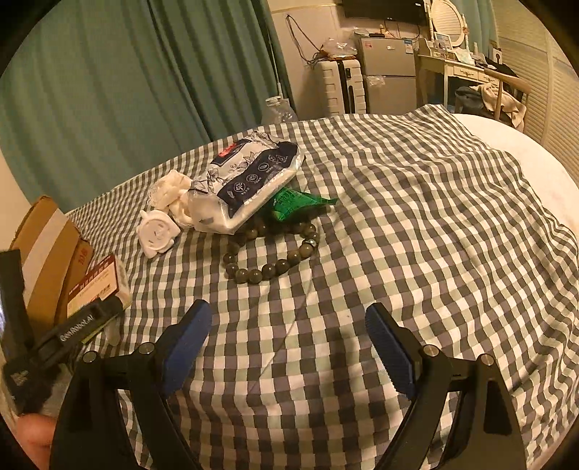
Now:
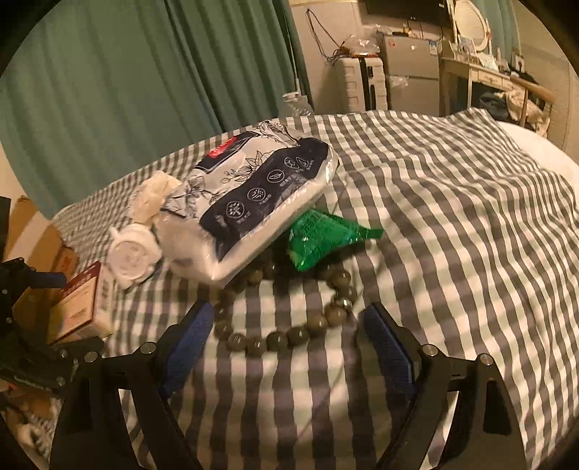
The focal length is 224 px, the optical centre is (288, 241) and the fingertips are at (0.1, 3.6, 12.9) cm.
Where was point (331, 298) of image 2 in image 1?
[302, 241]
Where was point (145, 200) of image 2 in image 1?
[165, 192]
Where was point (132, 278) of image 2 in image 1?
[157, 249]
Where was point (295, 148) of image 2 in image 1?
[275, 148]
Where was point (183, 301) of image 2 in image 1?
[200, 259]
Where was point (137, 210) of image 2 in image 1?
[157, 200]
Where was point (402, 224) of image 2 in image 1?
[352, 195]
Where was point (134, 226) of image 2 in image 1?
[157, 211]
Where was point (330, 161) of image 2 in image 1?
[298, 155]
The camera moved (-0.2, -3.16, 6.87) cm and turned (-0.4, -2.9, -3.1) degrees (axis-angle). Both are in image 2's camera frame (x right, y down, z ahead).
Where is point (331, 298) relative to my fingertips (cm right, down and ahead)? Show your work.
In image 1: (302, 241)
Lens distortion: small
With the camera's turn undone = (302, 241) rotated by (0.4, 2.9, 3.1) degrees = (313, 241)
Shift in y = 241 − 298 = -57 px
Pixels from centre = 241 − 241 = 0 px
Depth = (focal length × move down − pixels from centre × move ahead) ÷ shift = (224 × (-3.16) − 0 × 6.87) ÷ (-57) = (-707.84 − 0) ÷ (-57) = -707.84 ÷ (-57) = 12.4 cm
Right of the camera = (x − centre x) × depth ÷ focal length = (331 − 288) × 12.4 ÷ 224 = 2.4 cm
Down from the camera = (y − centre y) × depth ÷ focal length = (298 − 241) × 12.4 ÷ 224 = 3.2 cm
From the fingertips = (right, down, depth) − fingertips = (2.4, 3.2, 12.4) − (0.1, 3.6, 12.9) = (2.3, -0.4, -0.5) cm
If I closed now, would that point be between the fingertips? maybe
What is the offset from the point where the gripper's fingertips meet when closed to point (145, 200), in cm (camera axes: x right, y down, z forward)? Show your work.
In image 1: (165, 192)
Lens distortion: too large to triangulate
Depth by eye ≈ 17.3 cm
Right of the camera ≈ -13.2 cm
Down from the camera ≈ -3.8 cm
From the fingertips = (right, down, depth) − fingertips = (-13.2, -3.8, 17.3) − (0.1, 3.6, 12.9) = (-13.3, -7.4, 4.4) cm
If I closed now, would that point be between the fingertips? no
